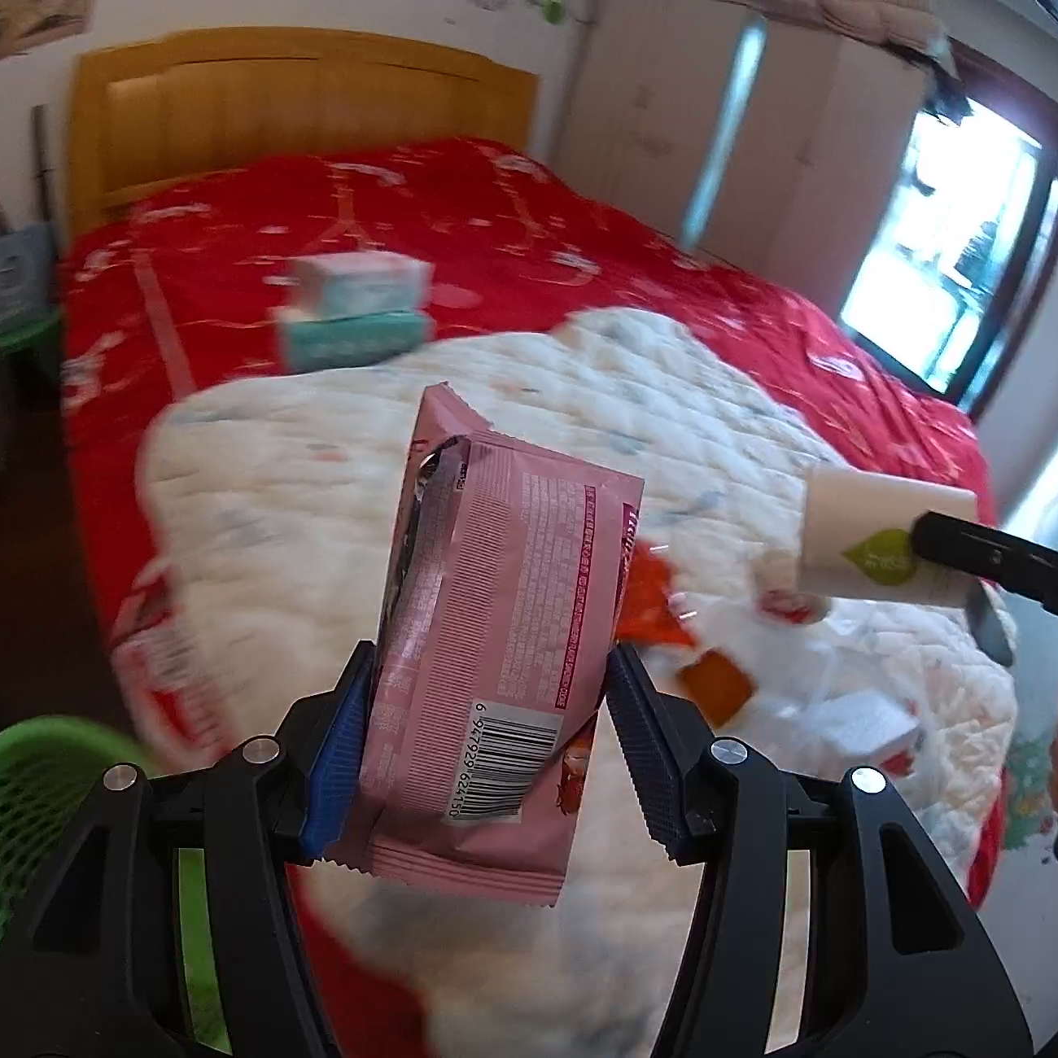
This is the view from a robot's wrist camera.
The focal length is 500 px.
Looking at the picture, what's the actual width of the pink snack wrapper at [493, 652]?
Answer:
I'd estimate 5.2cm.
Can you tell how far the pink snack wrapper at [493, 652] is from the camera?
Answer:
Around 10.5cm.
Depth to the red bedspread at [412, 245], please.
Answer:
87.6cm, roughly.
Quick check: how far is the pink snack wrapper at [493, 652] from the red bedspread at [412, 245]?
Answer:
Around 98.0cm, point to point.
